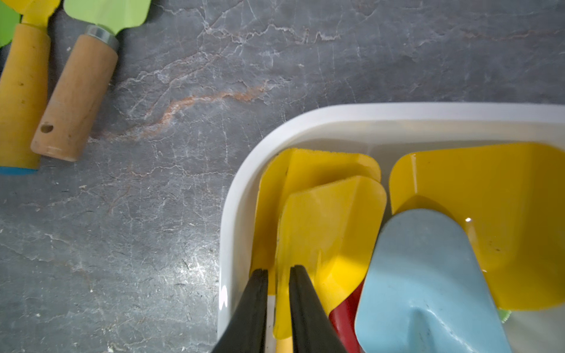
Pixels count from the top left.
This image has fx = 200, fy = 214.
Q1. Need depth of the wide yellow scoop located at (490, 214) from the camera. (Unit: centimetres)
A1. 10.2 centimetres

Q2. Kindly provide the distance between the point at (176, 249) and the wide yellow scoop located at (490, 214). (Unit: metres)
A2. 0.197 metres

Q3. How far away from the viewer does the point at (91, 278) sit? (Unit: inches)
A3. 6.4 inches

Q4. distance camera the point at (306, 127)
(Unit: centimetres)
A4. 7.6 centimetres

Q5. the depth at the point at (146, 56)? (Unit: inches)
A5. 5.9 inches

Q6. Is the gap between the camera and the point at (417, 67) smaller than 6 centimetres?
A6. Nope

